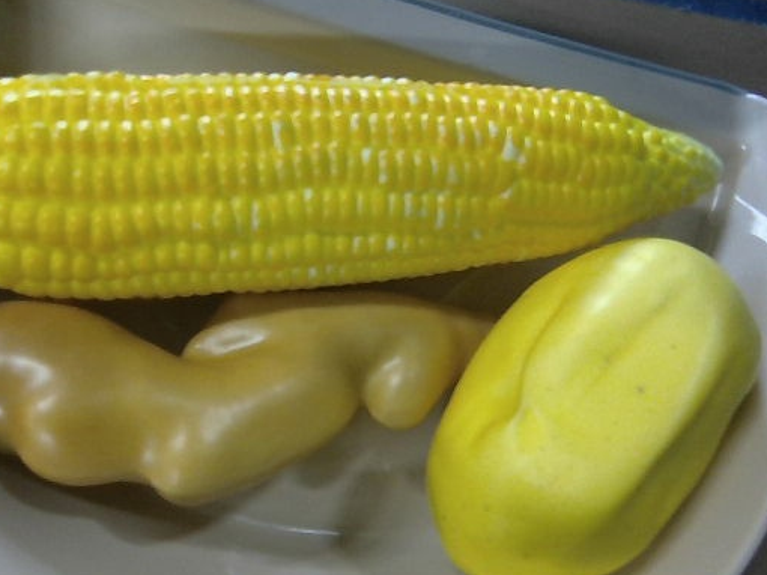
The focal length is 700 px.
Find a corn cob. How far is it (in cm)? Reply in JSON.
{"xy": [84, 185], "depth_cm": 14.4}
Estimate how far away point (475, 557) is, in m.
0.16
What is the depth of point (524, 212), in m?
0.17
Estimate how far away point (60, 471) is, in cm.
14.7
